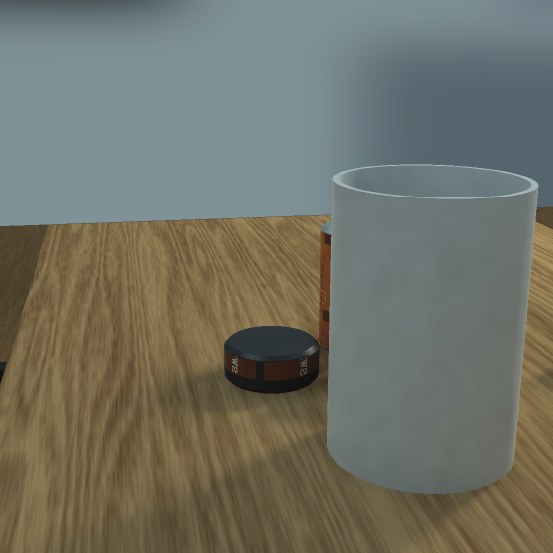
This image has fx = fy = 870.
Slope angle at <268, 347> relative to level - 0 degrees
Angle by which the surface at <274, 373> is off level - 90 degrees
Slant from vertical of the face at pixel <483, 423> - 0 degrees
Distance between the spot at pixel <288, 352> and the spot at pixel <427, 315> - 21.4 centimeters
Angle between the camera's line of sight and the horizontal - 16 degrees
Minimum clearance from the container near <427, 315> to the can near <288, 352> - 6.4 centimeters
